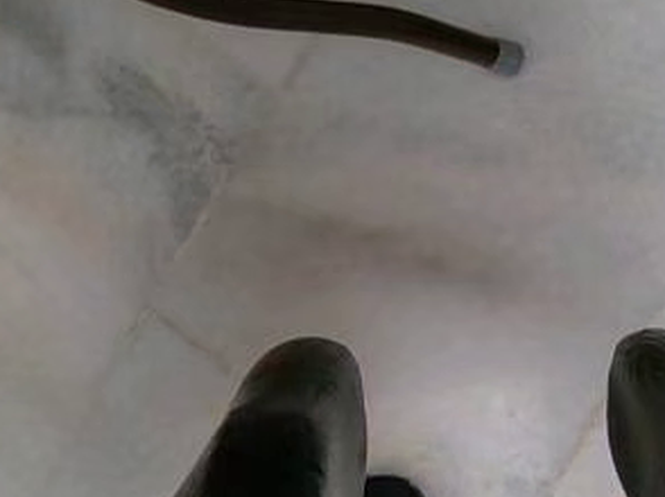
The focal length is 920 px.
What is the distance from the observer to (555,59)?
2.310 feet

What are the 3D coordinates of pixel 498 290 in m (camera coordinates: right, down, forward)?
(0.123, 0.032, 0.670)

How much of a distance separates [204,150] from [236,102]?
44 millimetres

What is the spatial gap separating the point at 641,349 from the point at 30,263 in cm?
66.9

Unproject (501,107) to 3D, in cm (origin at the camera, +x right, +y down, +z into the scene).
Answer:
(12.9, -10.7, 70.0)

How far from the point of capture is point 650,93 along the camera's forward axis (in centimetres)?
69.1

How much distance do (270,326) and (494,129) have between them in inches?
8.85

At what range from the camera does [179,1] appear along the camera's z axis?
56.0 centimetres

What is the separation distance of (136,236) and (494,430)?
0.304 meters

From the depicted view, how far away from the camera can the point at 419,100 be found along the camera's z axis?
2.317 feet

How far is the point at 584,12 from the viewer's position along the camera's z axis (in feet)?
2.331

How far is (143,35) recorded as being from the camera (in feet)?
2.428

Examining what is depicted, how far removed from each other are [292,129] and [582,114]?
0.724ft

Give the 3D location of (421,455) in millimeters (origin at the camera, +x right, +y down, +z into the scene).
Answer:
(65, 150, 652)

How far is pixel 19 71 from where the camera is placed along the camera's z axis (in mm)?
746

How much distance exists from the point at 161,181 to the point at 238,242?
77mm

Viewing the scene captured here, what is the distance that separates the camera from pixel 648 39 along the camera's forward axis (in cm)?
70.1

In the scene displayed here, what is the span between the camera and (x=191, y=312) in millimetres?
689
